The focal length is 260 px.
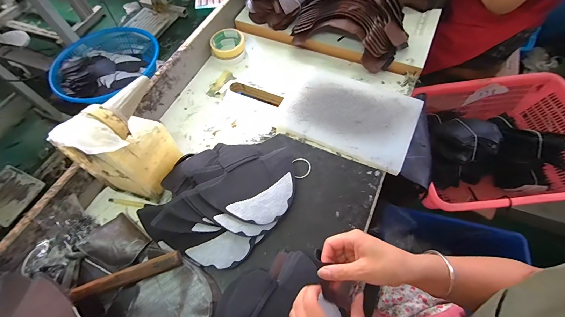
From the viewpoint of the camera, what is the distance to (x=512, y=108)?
0.866 meters

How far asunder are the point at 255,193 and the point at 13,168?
1450 mm

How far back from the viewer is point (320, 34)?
677 mm

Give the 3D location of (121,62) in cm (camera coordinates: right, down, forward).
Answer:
(-81.5, -48.5, 130.8)

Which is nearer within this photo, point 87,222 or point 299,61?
point 87,222

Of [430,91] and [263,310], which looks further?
[430,91]

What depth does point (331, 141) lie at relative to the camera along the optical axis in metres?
0.557

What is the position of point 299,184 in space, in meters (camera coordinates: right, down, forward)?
(0.033, 0.052, 0.511)

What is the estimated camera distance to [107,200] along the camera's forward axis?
0.540 meters

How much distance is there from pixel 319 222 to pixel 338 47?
1.542ft

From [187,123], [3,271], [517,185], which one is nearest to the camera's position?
[3,271]

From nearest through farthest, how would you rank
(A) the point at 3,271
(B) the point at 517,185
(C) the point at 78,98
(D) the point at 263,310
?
(D) the point at 263,310 → (A) the point at 3,271 → (B) the point at 517,185 → (C) the point at 78,98

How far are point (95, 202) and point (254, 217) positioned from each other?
351 millimetres

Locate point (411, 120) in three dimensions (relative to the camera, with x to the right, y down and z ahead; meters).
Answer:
(0.283, -0.084, 0.566)

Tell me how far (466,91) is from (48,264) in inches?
44.70

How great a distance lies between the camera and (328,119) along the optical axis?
0.575 metres

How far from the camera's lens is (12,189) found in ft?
3.941

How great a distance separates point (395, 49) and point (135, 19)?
1.688 m

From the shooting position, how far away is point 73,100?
1108mm

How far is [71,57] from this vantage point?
1.288 m

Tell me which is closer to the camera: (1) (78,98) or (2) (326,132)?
(2) (326,132)

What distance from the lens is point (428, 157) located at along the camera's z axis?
57.0 cm

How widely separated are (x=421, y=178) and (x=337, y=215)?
0.214m
